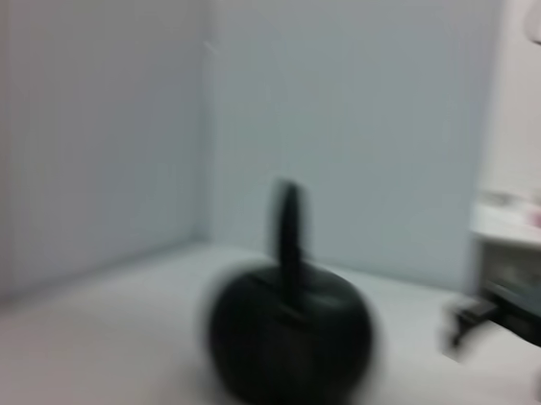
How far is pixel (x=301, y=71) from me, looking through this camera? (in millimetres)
818 mm
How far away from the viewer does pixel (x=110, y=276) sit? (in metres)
0.614 m
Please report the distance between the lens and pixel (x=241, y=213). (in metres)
0.875 m
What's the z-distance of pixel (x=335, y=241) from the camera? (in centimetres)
83.5 cm
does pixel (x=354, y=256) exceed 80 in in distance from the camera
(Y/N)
N
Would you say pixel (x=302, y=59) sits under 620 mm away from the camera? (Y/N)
N
